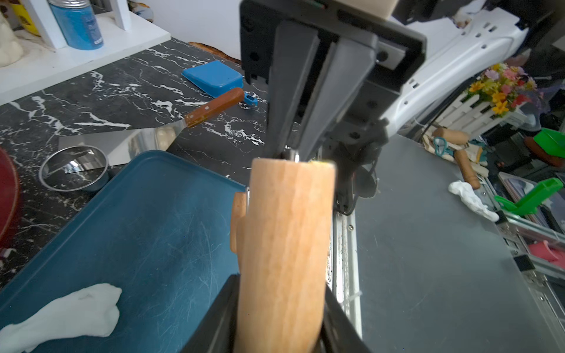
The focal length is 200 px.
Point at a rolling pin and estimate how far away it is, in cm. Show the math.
Pixel: (460, 155)
Edge pixels: (458, 150), (476, 189)
Size in the image = sqrt((476 - 458)**2 + (189 - 150)**2) = 43 px
Actual size ~ 11.9 cm
Distance = focal length * actual size / size in the image = 200 * 11.9 / 43 = 55.3 cm
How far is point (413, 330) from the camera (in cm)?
30.4
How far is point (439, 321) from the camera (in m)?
0.32
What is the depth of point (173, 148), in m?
0.37
